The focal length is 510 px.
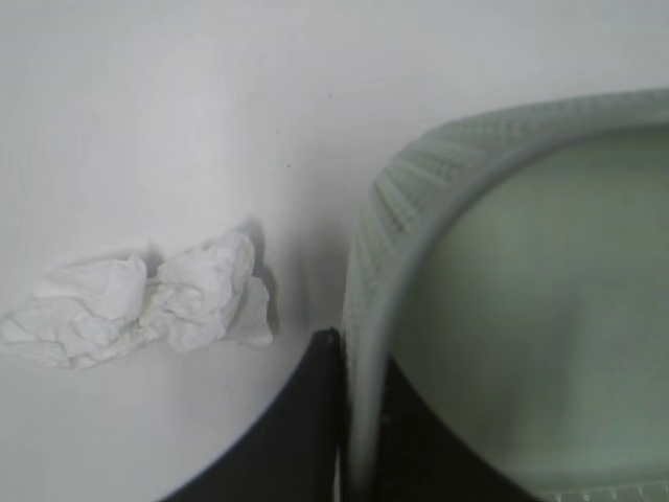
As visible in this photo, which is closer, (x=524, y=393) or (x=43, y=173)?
(x=524, y=393)

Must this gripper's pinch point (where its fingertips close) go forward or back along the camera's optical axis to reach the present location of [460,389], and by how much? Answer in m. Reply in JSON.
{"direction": "forward", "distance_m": 0.049}

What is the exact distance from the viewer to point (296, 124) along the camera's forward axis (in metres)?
0.207

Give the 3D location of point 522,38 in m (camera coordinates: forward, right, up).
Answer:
(0.214, 0.076, 0.082)

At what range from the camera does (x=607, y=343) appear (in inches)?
6.86

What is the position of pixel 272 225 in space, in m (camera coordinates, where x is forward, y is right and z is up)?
(0.210, -0.027, 0.005)

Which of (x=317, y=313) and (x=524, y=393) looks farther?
(x=317, y=313)

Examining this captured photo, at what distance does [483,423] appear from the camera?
0.173 meters

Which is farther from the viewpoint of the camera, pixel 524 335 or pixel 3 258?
pixel 3 258

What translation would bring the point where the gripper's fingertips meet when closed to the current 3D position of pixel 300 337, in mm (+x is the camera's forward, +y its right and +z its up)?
(96, -18, -10)

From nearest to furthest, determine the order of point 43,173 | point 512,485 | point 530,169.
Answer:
point 512,485 < point 530,169 < point 43,173

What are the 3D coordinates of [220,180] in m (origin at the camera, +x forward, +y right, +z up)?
(0.206, -0.047, 0.023)

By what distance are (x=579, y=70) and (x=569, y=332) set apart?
11.5 centimetres

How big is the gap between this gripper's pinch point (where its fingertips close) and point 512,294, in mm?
72

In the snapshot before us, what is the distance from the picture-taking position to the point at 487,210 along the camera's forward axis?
15.7cm

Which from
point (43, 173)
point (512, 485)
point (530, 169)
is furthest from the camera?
point (43, 173)

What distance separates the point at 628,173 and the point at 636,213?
14mm

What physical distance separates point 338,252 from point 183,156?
0.073 metres

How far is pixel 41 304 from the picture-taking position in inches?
7.46

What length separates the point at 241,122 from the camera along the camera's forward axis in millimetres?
204

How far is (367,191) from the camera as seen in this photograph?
0.699 feet

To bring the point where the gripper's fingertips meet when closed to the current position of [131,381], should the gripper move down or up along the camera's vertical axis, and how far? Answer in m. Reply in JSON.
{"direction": "down", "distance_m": 0.026}

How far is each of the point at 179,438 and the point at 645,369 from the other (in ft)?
0.589

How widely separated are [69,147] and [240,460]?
0.168 metres

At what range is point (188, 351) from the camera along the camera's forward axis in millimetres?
211

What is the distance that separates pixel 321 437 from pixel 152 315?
13.6cm

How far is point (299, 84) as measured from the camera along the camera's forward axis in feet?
0.673
